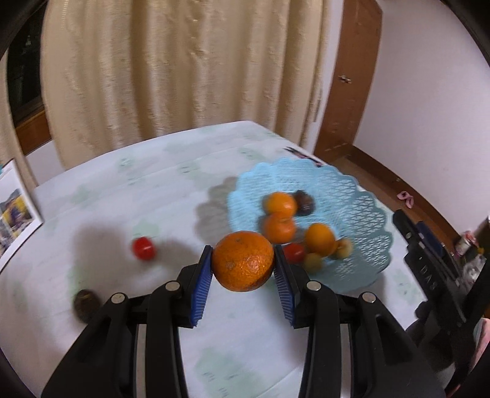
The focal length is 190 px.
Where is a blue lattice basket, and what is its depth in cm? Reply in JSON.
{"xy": [361, 220], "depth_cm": 23.6}
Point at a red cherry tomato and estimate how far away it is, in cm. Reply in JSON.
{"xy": [142, 248], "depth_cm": 18.6}
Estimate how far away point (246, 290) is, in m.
0.103
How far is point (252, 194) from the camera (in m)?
0.253
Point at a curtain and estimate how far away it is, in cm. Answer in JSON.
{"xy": [184, 67], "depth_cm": 48.1}
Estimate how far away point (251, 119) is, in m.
0.789
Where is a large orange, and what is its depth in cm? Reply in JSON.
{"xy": [243, 261], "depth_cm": 10.0}
